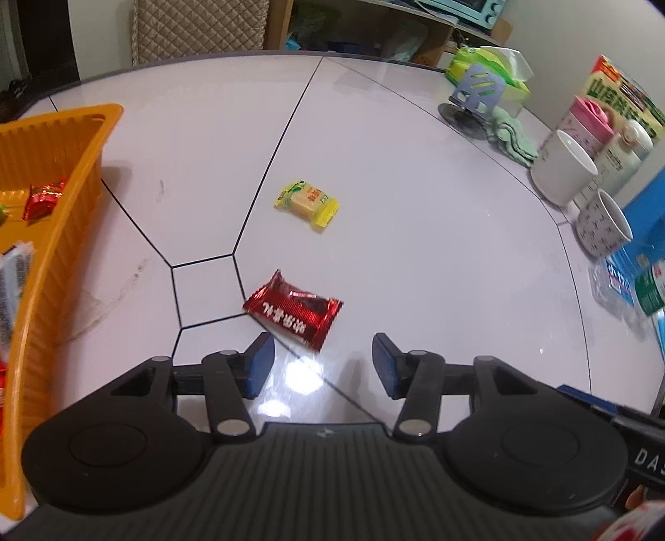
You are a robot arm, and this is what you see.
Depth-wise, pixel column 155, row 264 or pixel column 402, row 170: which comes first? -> pixel column 155, row 264
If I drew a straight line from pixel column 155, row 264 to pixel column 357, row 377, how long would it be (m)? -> 0.155
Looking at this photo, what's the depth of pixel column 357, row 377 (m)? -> 0.185
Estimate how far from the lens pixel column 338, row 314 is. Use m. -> 0.205
